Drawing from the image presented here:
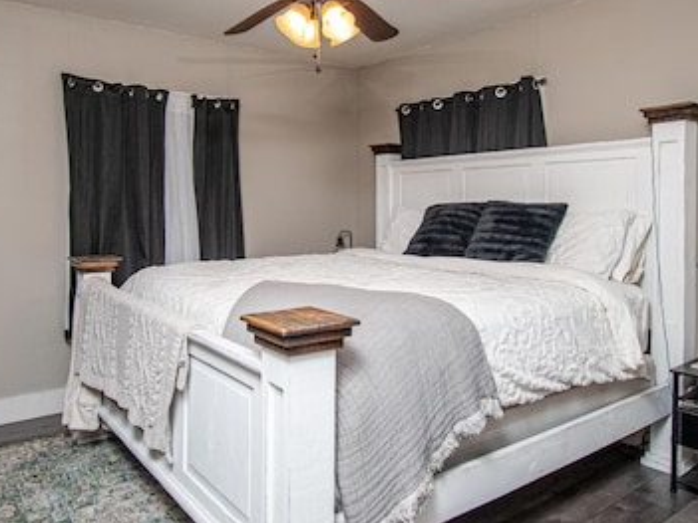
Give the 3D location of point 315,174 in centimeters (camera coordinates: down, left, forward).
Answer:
(-73, 29, 470)

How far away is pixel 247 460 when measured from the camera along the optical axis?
1.69 meters

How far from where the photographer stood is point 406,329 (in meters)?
1.78

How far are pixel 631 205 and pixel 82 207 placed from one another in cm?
313

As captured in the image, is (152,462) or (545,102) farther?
(545,102)

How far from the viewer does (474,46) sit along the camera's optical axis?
3.94 meters

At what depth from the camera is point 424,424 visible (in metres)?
1.71

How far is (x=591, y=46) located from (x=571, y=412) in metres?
2.12

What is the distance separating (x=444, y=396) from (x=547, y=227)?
1629 mm

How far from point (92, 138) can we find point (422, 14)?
2205mm

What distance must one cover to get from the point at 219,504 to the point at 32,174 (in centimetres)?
247

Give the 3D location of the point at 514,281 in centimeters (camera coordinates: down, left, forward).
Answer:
(8, -72, 261)

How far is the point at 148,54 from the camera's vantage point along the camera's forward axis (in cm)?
373

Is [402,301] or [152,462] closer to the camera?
[402,301]

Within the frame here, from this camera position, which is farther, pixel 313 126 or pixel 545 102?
pixel 313 126

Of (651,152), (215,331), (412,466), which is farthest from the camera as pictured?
(651,152)

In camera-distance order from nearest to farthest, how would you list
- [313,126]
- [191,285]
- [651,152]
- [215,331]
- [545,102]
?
[215,331], [191,285], [651,152], [545,102], [313,126]

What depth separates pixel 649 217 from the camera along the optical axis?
299 cm

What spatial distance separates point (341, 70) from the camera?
190 inches

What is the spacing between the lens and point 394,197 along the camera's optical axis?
436 cm

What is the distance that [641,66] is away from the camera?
123 inches

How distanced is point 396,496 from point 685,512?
160 centimetres

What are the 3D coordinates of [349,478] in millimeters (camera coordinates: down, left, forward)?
(557, 4, 1547)
